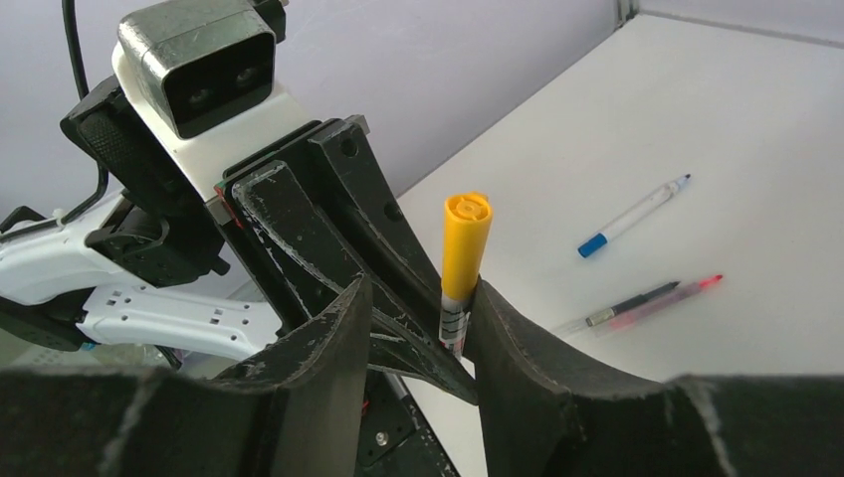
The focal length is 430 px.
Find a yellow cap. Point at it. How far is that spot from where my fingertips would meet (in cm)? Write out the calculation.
Where the fingertips would meet: at (421, 287), depth: about 14.9 cm
Yellow cap: at (467, 206), depth: about 11.2 cm
Ahead = object depth - fingertip depth = 11.2 - 14.9 = -3.7 cm
Right of the fingertips: about 1.2 cm
Down from the fingertips: about -2.5 cm
Distance = sqrt(ahead^2 + right^2 + down^2) = sqrt((-3.7)^2 + 1.2^2 + (-2.5)^2) = 4.6 cm
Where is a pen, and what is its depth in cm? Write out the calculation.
Location: (666, 191)
Edge pixels: (579, 253), (690, 174)
Size in the image = sqrt((690 - 579)^2 + (253 - 174)^2) = 136 px
Real size: about 17.2 cm
Depth = focal length * real size / size in the image = 430 * 17.2 / 136 = 54.4 cm
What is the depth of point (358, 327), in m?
0.113
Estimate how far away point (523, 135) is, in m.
0.698
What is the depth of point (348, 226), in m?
0.186
